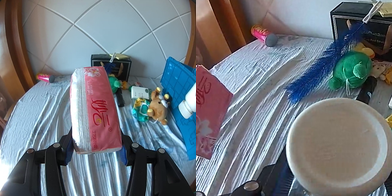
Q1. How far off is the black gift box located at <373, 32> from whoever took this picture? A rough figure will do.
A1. 56 cm

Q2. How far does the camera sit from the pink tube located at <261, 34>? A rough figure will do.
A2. 90 cm

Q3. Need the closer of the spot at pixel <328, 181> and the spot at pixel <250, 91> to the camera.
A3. The spot at pixel <328, 181>

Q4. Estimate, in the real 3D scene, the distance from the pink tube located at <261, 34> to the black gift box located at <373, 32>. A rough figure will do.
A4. 54 cm

